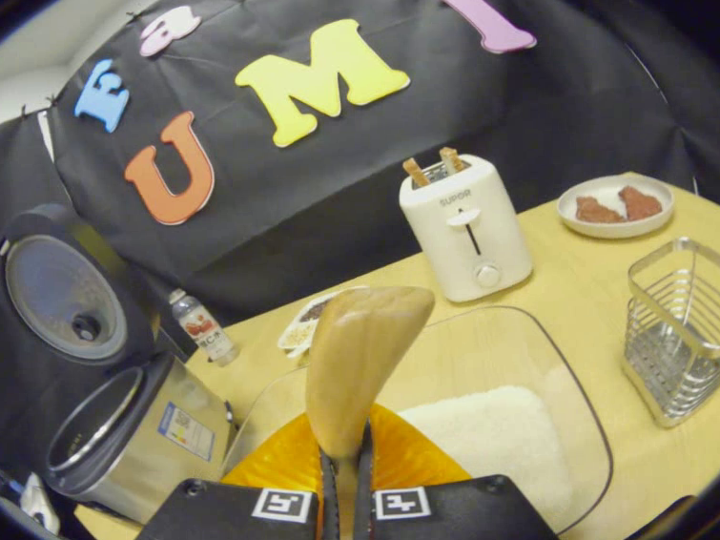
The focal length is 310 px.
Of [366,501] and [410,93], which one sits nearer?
[366,501]

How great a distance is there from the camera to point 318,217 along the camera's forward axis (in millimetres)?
695

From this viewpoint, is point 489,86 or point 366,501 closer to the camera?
point 366,501

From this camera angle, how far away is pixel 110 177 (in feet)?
2.227

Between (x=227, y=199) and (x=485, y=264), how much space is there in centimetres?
62.2

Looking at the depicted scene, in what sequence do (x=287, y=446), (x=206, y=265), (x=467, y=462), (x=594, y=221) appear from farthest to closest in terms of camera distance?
1. (x=206, y=265)
2. (x=594, y=221)
3. (x=467, y=462)
4. (x=287, y=446)

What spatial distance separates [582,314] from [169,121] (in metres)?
0.969

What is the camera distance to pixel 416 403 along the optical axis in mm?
263

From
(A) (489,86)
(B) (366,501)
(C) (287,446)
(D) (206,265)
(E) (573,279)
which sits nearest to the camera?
(B) (366,501)

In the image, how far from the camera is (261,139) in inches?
25.09

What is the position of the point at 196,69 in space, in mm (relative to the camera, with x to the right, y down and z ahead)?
(-413, -614, 554)

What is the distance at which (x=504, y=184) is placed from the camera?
627 millimetres

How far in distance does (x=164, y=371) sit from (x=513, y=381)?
0.321 metres

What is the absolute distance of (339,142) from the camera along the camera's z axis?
629 millimetres

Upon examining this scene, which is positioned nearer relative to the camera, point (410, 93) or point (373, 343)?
point (373, 343)

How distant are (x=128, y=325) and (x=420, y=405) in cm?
30.8

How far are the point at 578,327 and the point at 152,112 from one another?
1.045m

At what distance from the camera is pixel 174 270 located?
783mm

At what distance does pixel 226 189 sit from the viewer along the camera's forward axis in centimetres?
68.5

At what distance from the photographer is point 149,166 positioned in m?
0.668

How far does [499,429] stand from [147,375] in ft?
1.042

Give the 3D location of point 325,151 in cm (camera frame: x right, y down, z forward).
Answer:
(-7.3, -30.2, 63.9)

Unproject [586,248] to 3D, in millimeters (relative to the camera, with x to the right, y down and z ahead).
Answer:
(324, -39, 351)
